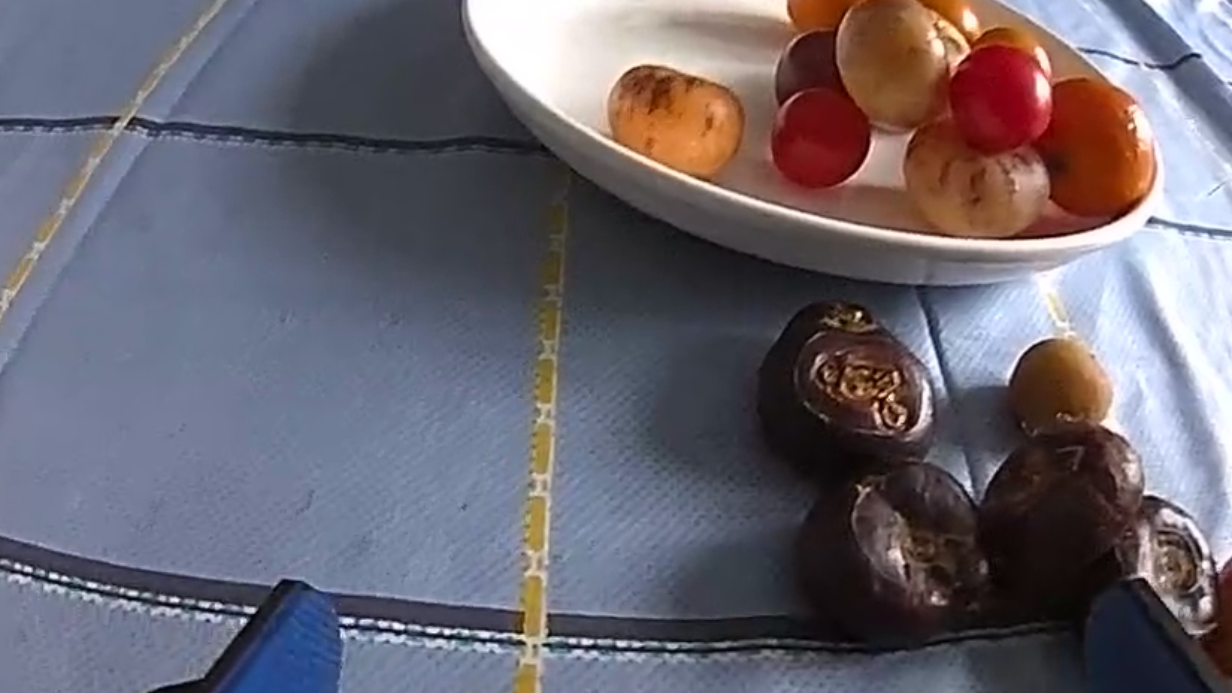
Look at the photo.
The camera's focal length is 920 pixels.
### Viewed in portrait after an anticlockwise quarter-turn, does the red fruit at pixel <1002, 103> lie toward the top or bottom?
top

### If a spotlight crossed the photo starting at the left edge, would it light the red fruit at pixel <1002, 103> after or before lighting the centre?
after

### If the red tomato at pixel <819, 130> were shoved to the right across the picture, would it head toward the middle or the edge?
the edge

